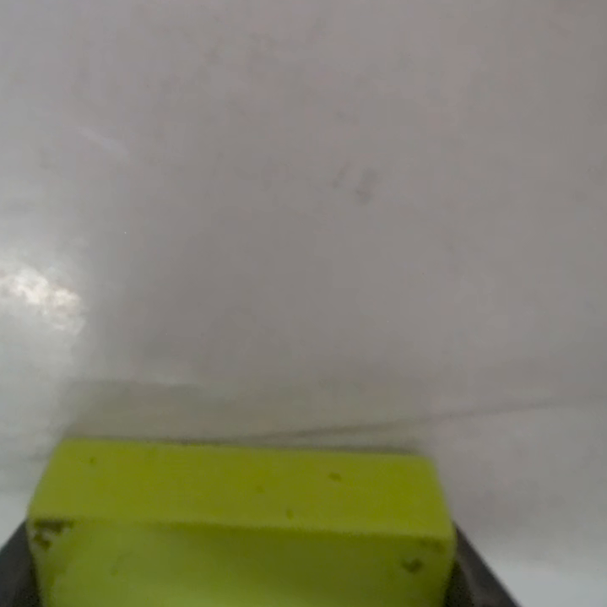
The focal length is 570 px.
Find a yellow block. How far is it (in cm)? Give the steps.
Position in the image: (237, 558)
Edges: (32, 550), (450, 569)
Size in pixels = sqrt((450 - 32)^2 + (569 - 550)^2) = 418 px
Actual size ≈ 6.0 cm
Distance = focal length * actual size / size in pixels = 570 * 6.0 / 418 = 8.2 cm
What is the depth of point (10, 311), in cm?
8.5
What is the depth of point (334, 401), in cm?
8.8
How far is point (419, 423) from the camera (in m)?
0.089
